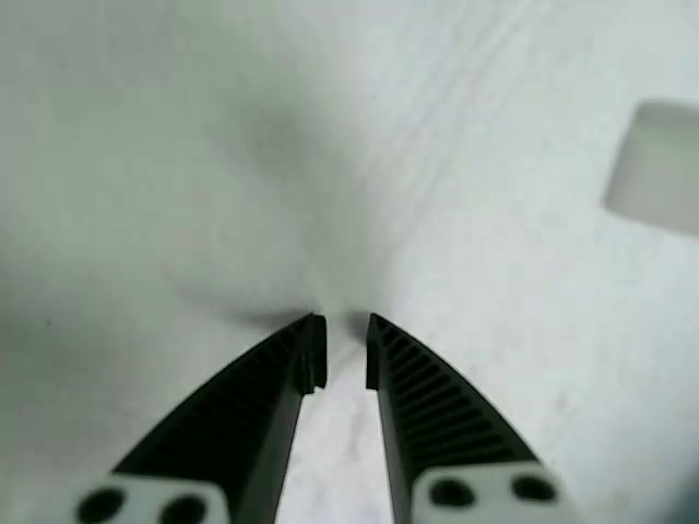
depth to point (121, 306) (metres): 0.14
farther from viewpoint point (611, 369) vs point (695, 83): point (611, 369)
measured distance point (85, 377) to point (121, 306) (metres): 0.03
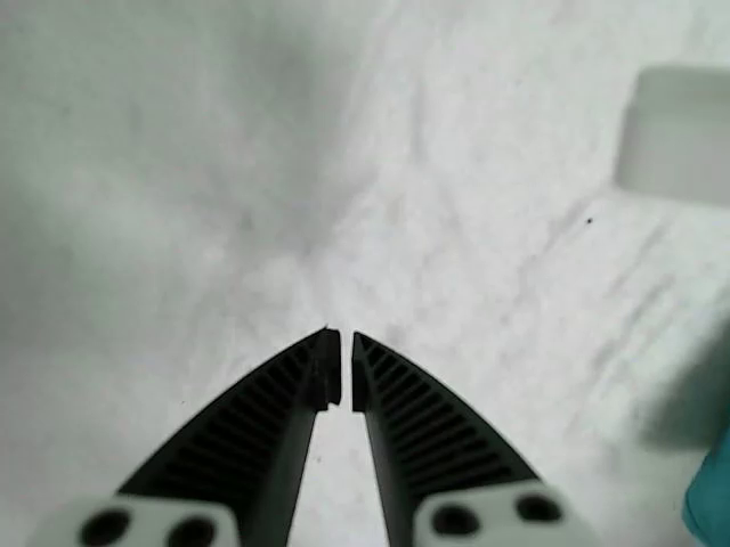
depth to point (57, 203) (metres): 0.13
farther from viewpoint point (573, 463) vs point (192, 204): point (573, 463)
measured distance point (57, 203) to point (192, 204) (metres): 0.03
